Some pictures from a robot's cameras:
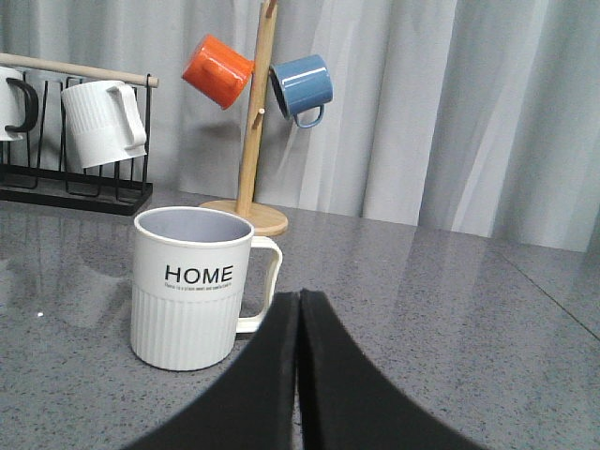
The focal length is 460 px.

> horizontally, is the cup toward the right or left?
left
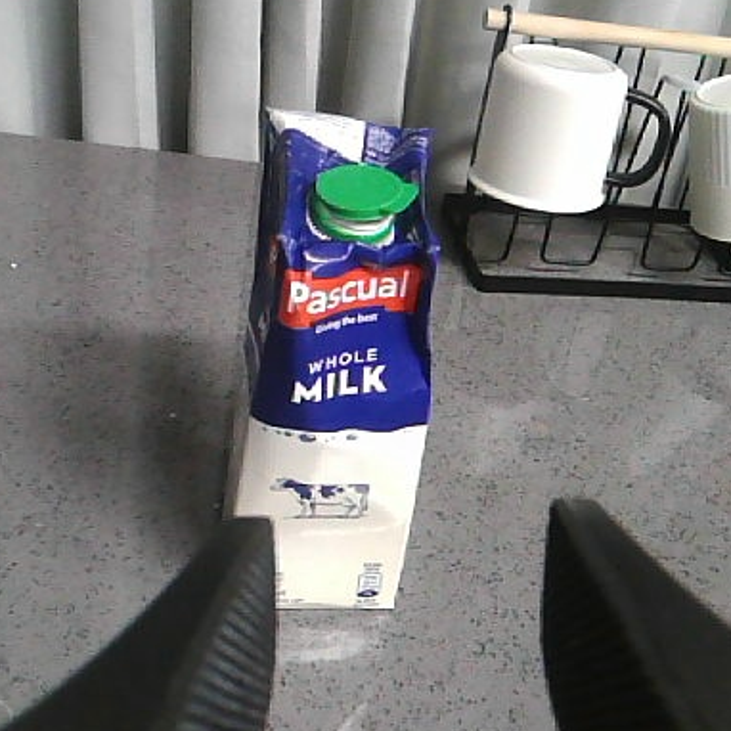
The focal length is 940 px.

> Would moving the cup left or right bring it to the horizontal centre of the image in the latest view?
left
